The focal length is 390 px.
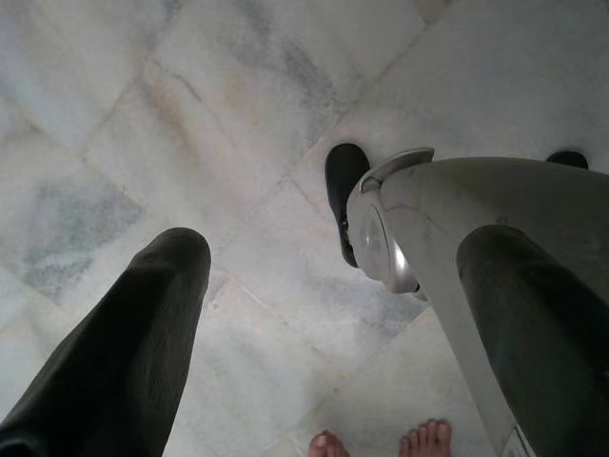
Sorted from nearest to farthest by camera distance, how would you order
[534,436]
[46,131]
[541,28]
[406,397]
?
[534,436] → [541,28] → [46,131] → [406,397]

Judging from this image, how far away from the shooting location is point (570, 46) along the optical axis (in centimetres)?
53.0

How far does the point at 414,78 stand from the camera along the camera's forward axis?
1.793ft

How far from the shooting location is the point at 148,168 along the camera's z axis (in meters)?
0.589

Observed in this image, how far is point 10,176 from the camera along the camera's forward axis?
60.3 cm

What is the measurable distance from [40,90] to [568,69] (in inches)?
29.87

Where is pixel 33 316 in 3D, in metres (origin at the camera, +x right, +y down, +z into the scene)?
(-0.463, 0.153, 0.650)

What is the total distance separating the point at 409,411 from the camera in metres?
0.652

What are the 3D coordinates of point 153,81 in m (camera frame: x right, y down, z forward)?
(-0.225, -0.210, 0.562)

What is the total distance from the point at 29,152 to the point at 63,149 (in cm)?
5.6

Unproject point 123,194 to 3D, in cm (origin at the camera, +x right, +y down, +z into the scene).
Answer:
(-28.7, -4.9, 60.0)

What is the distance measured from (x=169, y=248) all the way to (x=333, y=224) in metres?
0.514

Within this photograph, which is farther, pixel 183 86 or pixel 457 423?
pixel 457 423

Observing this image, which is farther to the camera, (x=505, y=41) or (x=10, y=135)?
(x=10, y=135)

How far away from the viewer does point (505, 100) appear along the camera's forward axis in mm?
546

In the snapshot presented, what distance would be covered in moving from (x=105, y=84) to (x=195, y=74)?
0.446 feet

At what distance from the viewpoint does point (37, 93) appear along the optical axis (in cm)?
57.3

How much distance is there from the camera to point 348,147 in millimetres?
557

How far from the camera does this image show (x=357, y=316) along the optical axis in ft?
2.047

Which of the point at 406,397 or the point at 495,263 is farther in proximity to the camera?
the point at 406,397

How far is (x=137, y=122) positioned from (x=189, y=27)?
0.513 feet

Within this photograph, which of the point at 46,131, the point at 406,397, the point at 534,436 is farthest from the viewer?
the point at 406,397

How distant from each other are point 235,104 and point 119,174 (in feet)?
0.692
